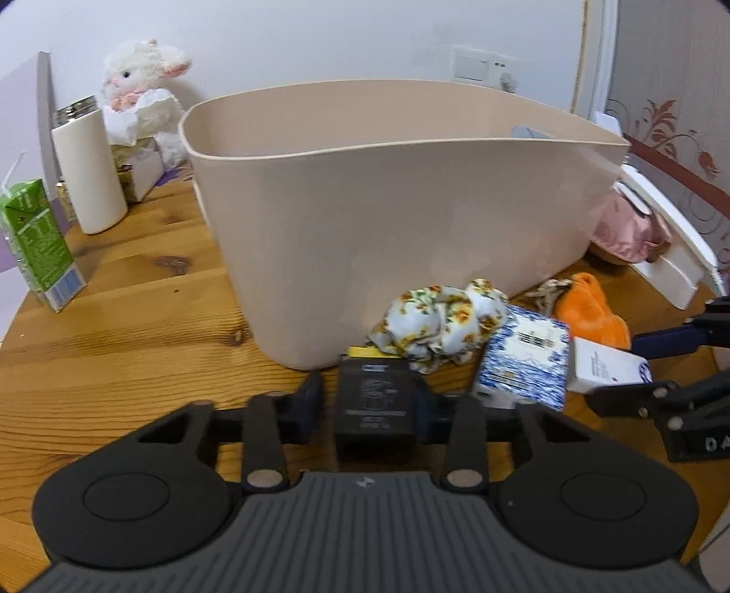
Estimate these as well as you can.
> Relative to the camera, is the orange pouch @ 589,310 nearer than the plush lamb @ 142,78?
Yes
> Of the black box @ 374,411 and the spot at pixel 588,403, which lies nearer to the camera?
The black box @ 374,411
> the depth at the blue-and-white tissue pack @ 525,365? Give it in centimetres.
15.3cm
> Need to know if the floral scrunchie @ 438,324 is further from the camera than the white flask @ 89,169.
No
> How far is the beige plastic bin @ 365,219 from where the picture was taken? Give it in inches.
4.6in
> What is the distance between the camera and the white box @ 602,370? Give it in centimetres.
15.3cm
